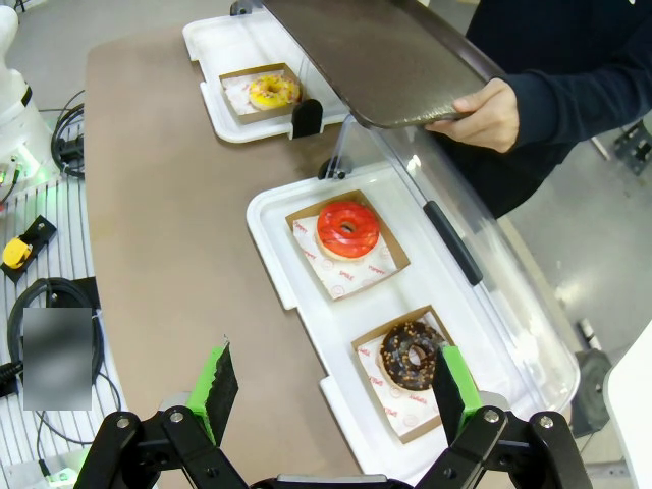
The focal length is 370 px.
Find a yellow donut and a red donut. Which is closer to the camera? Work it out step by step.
Yellow donut: pixel (270, 91), depth: about 64.1 cm
Red donut: pixel (347, 226), depth: about 52.3 cm
Comparison: 52.3 < 64.1
Closer: red donut
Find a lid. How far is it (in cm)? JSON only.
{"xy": [499, 280], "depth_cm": 34.3}
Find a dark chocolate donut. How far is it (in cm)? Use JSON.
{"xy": [415, 336], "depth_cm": 45.6}
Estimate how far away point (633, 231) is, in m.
2.00
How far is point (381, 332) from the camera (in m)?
0.46
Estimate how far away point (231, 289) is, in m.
0.49
